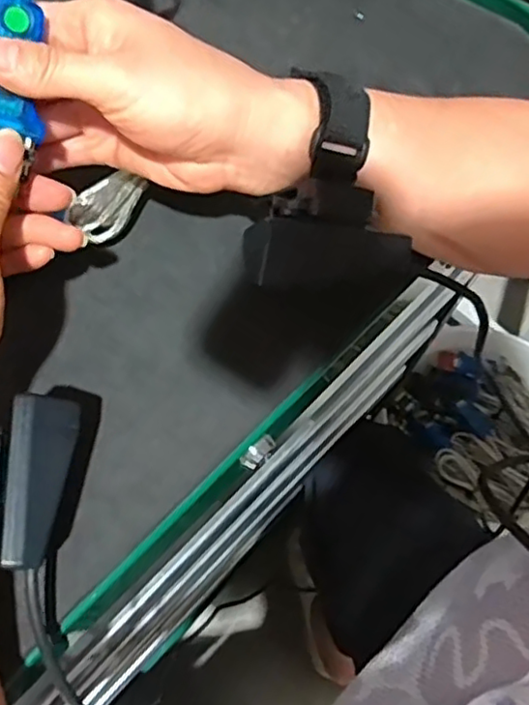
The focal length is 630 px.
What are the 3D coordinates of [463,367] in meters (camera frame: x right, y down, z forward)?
(0.294, 0.022, 1.026)

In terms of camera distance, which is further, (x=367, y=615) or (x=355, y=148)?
(x=367, y=615)

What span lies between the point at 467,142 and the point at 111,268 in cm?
18.8

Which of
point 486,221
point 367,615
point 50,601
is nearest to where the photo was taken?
point 50,601

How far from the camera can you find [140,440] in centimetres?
29.9

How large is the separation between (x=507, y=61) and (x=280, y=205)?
0.25 m

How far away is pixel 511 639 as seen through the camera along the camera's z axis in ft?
0.93

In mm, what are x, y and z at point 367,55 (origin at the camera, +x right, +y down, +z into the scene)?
(66, -202, 443)

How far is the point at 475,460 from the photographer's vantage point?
3.225 ft

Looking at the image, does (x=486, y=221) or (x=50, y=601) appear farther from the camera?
(x=486, y=221)

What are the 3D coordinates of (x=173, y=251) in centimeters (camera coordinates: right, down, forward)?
(-5.4, -5.7, 35.5)

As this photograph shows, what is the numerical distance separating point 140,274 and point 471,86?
261 millimetres

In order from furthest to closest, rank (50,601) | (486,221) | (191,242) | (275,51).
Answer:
1. (275,51)
2. (191,242)
3. (486,221)
4. (50,601)

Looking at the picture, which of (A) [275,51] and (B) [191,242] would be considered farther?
(A) [275,51]

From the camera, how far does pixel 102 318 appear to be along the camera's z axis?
0.33m

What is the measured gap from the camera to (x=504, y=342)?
1000 millimetres

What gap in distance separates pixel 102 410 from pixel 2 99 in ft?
0.49

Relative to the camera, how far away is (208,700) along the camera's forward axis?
1005 mm

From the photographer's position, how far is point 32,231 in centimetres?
27.3

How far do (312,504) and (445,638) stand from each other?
0.42 m

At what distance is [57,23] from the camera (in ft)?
0.86

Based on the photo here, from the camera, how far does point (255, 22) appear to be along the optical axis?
0.45 m

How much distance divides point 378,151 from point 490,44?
0.22m
